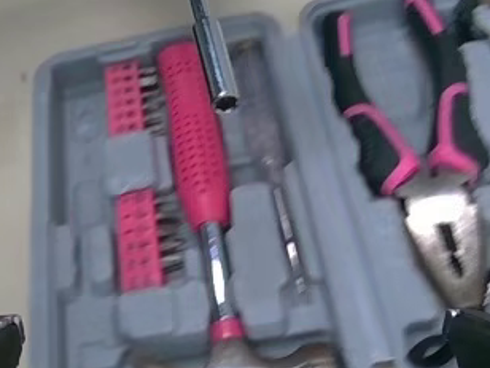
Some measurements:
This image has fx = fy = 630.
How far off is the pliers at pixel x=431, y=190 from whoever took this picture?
23.7 centimeters.
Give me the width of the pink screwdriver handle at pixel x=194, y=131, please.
About 2.2 centimeters, judging by the image.
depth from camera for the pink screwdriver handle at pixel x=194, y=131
It's 26.7 centimeters away.
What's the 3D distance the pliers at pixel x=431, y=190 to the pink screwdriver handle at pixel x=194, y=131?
Estimated: 9.8 centimeters.
